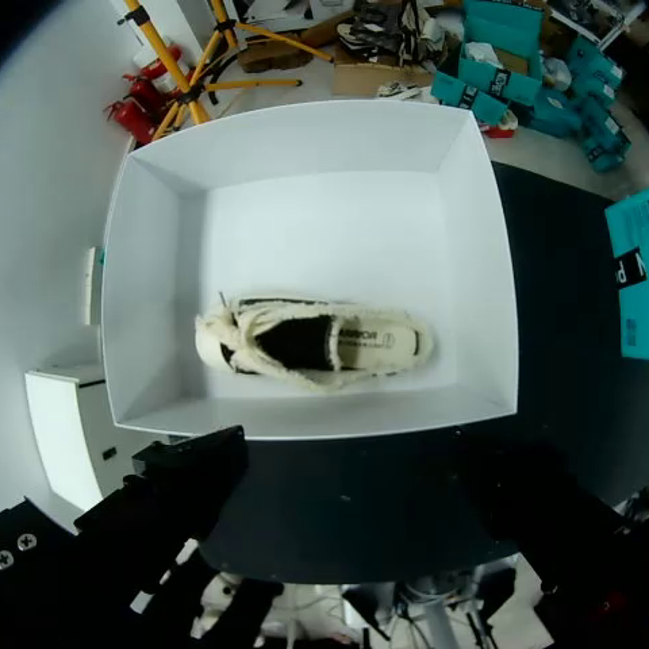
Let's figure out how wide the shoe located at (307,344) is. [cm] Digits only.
8.3

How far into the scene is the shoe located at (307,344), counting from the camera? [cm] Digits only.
28.0

